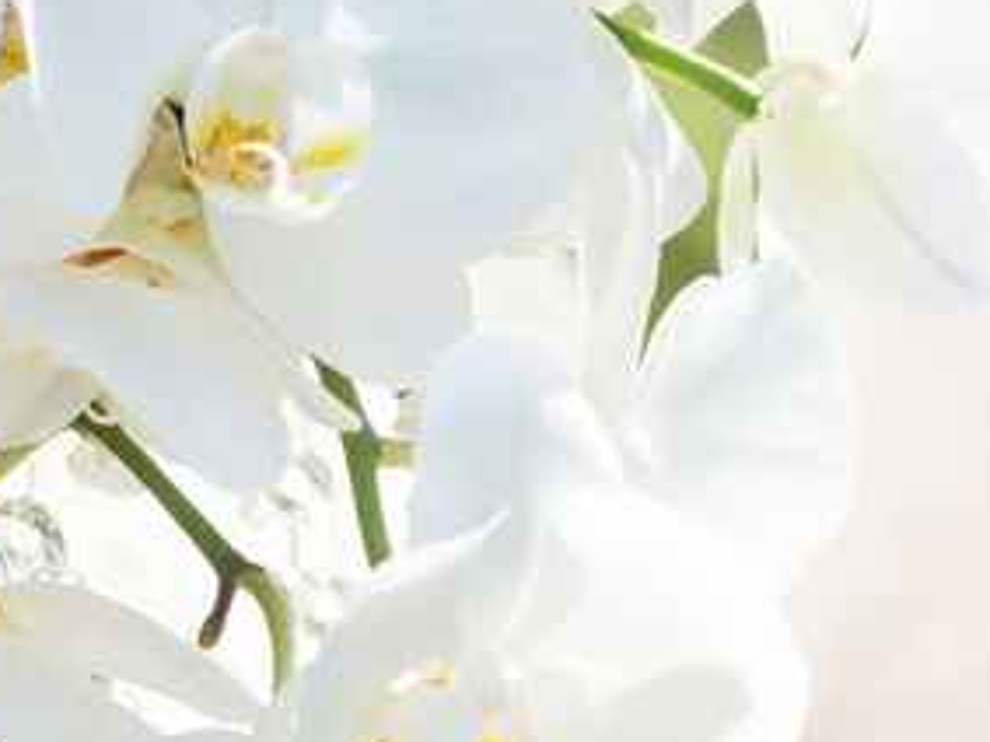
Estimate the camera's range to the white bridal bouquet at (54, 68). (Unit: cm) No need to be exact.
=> 88 cm.
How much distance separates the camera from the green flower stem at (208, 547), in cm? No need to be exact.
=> 94 cm.
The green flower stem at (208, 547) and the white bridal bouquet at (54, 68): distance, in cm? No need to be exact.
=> 9 cm.
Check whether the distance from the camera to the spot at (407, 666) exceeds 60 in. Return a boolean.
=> False
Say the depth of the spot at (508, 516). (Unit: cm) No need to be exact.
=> 88 cm.
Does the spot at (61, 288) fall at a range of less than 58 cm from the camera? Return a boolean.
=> False
